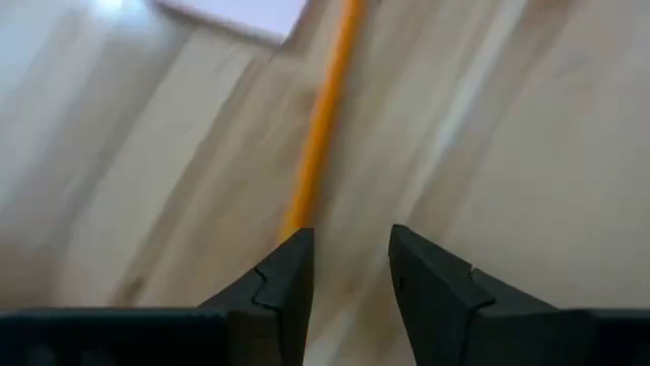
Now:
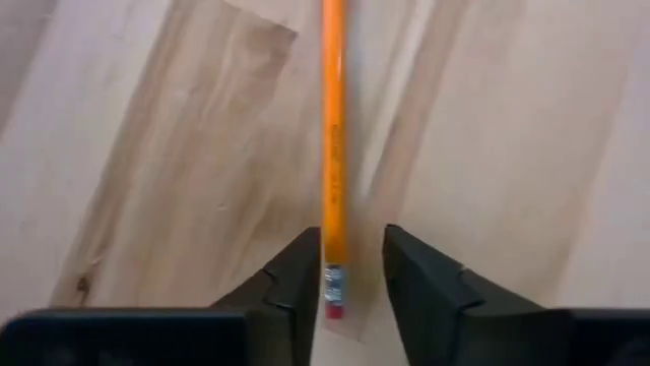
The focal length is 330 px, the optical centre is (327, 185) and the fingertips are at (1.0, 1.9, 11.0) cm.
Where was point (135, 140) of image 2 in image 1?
[192, 185]
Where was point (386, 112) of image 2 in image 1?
[429, 157]
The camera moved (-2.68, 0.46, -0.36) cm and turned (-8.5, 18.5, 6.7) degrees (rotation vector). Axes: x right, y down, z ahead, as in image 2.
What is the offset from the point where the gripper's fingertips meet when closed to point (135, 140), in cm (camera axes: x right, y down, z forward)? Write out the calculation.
Match in image 1: (192, 185)
Lens distortion: small
With the camera's turn undone = (192, 185) rotated by (8.5, -18.5, -6.7) degrees = (39, 157)
Parallax in x = 39 - 135 = -96 px
Pixels from centre = 39 - 327 = -288 px
Depth = (focal length · move right - pixels from centre · move ahead) / parallax = (330 · (-2.68) - (-288) · (-0.36)) / (-96) = (-884.4 - 103.68) / (-96) = -988.08 / (-96) = 10.3 cm
Right of the camera = (x - centre x) · depth / focal length = (135 - 327) · 10.3 / 330 = -6.0 cm
Down from the camera = (y - centre y) · depth / focal length = (140 - 185) · 10.3 / 330 = -1.4 cm
From the fingertips = (right, down, depth) - fingertips = (-6.0, -1.4, 10.3) - (1.0, 1.9, 11.0) = (-7.0, -3.3, -0.7) cm
Between the fingers? no
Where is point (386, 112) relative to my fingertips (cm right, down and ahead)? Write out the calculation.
Match in image 1: (429, 157)
Lens distortion: small
With the camera's turn undone = (429, 157) rotated by (8.5, -18.5, -6.7) degrees = (314, 103)
Parallax in x = 314 - 386 = -72 px
Pixels from centre = 314 - 327 = -13 px
Depth = (focal length · move right - pixels from centre · move ahead) / parallax = (330 · (-2.68) - (-13) · (-0.36)) / (-72) = (-884.4 - 4.68) / (-72) = -889.08 / (-72) = 12.3 cm
Right of the camera = (x - centre x) · depth / focal length = (386 - 327) · 12.3 / 330 = 2.2 cm
Down from the camera = (y - centre y) · depth / focal length = (112 - 185) · 12.3 / 330 = -2.7 cm
From the fingertips = (right, down, depth) - fingertips = (2.2, -2.7, 12.3) - (1.0, 1.9, 11.0) = (1.2, -4.6, 1.3) cm
Between the fingers? no
